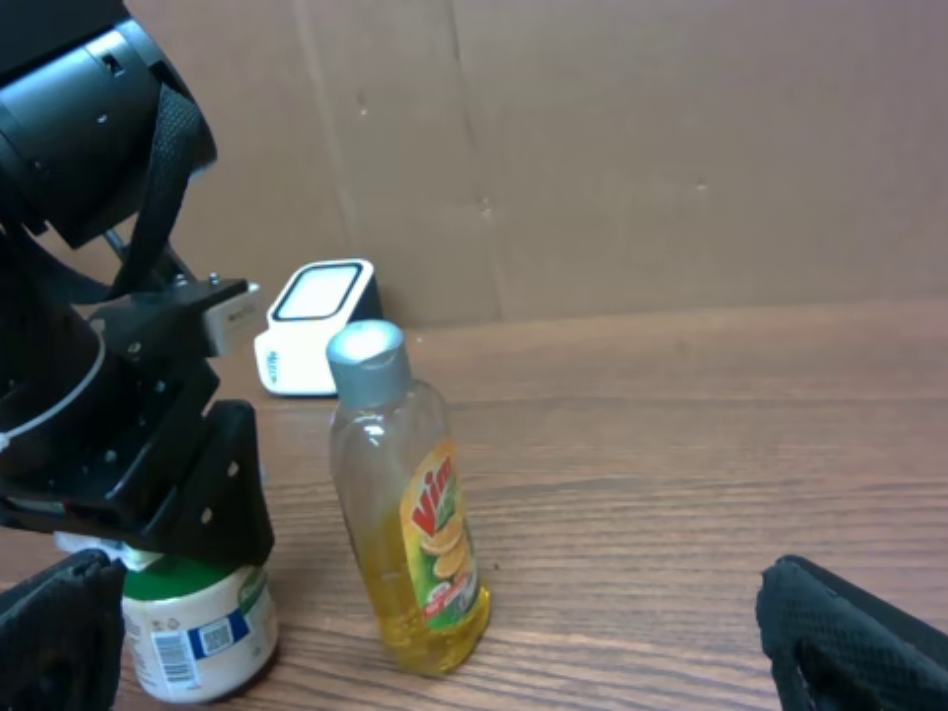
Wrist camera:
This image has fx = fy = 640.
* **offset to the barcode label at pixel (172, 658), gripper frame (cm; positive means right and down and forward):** (-12.2, +16.1, +12.0)
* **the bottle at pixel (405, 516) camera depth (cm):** 26.1
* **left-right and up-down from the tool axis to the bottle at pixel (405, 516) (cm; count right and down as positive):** (-2.2, +9.8)
